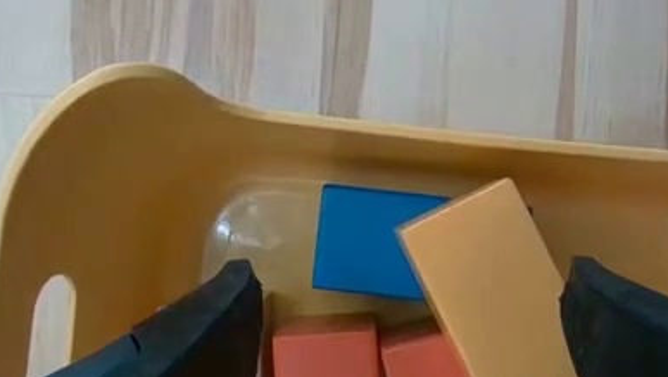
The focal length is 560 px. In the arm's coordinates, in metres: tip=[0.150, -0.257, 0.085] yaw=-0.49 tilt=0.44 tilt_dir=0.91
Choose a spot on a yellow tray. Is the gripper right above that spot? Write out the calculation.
Yellow tray: pixel (113, 159)
Where the gripper would land: (379, 274)
Error right in the picture: about -0.069 m
Error up in the picture: about 0.030 m
Picture right, in the arm's axes = (cos(yaw), sin(yaw)) = (cos(-0.49), sin(-0.49)) = (0.882, -0.471)
Picture up, in the arm's axes = (-sin(yaw), cos(yaw)) = (0.471, 0.882)
Move = error right * picture right + error up * picture up = -0.069 * (0.882, -0.471) + 0.030 * (0.471, 0.882) = (-0.047, 0.059) m
New position = tip + move = (0.150, -0.257) + (-0.047, 0.059) = (0.103, -0.198) m
Distance to move = sqrt((-0.047)^2 + 0.059^2) = 0.075 m
Lined up (within 0.02 m)? 0.075 >= 0.02, so no
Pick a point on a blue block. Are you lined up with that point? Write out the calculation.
Blue block: pixel (368, 237)
Where the gripper would land: (379, 274)
Error right in the picture: about -0.003 m
Error up in the picture: about 0.011 m
Picture right, in the arm's axes = (cos(yaw), sin(yaw)) = (cos(-0.49), sin(-0.49)) = (0.882, -0.471)
Picture up, in the arm's axes = (-sin(yaw), cos(yaw)) = (0.471, 0.882)
Move = error right * picture right + error up * picture up = -0.003 * (0.882, -0.471) + 0.011 * (0.471, 0.882) = (0.003, 0.011) m
New position = tip + move = (0.150, -0.257) + (0.003, 0.011) = (0.153, -0.246) m
Distance to move = sqrt(0.003^2 + 0.011^2) = 0.011 m
Lined up (within 0.02 m)? 0.011 < 0.02, so yes
